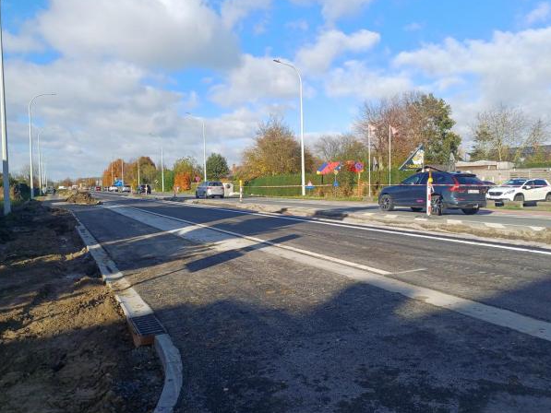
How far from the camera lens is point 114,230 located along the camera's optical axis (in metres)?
17.2

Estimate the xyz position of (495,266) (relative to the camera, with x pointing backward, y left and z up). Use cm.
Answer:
(-790, -359, -99)

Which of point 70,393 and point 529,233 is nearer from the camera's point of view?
point 70,393

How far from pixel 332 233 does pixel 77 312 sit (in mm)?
8384

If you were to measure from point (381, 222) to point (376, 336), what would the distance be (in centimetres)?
1184

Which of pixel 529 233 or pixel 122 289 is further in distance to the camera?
pixel 529 233

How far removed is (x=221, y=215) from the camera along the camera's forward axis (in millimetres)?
22352

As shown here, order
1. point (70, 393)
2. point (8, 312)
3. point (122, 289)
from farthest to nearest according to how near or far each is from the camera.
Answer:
point (122, 289) → point (8, 312) → point (70, 393)

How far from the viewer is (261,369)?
414 cm

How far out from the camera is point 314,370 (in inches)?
159

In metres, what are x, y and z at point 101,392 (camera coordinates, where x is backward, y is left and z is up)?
(-3.93, 1.39, -1.48)

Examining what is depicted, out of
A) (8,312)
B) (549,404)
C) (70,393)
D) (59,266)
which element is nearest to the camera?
(549,404)

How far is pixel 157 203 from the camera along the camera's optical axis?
3729 cm

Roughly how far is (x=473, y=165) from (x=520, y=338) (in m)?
53.5

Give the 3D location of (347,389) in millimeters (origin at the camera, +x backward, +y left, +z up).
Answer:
(-3656, -539, -1371)

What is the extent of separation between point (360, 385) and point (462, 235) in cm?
965

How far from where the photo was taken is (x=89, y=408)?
3.66m

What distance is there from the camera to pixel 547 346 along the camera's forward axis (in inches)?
170

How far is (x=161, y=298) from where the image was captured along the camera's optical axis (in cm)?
690

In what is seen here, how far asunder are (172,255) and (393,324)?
6.54m

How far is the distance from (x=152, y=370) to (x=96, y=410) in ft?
2.60

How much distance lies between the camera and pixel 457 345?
443 cm

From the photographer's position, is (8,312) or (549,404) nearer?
(549,404)
